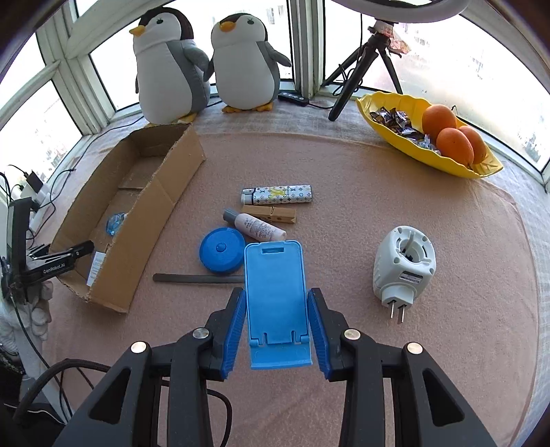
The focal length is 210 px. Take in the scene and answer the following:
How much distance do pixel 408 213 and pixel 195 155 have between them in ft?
0.950

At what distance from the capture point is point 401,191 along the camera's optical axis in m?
0.236

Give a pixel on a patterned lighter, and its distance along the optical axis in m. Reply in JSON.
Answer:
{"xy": [277, 195], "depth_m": 0.234}

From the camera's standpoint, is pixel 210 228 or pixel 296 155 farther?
pixel 296 155

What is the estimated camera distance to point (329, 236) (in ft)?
0.705

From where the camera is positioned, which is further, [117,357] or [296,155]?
[296,155]

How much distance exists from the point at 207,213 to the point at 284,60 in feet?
0.976

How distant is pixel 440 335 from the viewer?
15.0 centimetres

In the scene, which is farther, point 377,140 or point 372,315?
point 377,140

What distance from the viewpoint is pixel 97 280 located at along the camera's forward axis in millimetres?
142

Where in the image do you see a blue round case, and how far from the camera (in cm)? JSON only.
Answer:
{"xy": [222, 254], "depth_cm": 20.1}

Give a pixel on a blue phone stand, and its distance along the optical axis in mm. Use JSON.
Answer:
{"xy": [275, 296], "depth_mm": 119}

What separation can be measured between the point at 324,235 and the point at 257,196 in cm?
8.6

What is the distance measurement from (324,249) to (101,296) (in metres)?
0.229

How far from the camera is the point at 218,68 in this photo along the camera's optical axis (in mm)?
288

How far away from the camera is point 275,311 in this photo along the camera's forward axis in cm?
11.6

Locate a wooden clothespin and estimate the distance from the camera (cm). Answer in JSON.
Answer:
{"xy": [270, 214], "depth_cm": 22.0}

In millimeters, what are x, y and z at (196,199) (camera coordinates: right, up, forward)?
(-102, 51, 256)

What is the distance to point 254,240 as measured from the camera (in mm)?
219

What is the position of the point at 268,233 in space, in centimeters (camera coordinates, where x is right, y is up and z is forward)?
(-0.7, 0.6, 20.1)

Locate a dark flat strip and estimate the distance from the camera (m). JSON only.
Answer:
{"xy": [198, 277], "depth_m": 0.201}

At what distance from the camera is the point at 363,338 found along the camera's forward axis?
0.073 metres

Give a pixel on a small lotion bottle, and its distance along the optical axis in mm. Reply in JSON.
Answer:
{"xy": [256, 227], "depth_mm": 205}
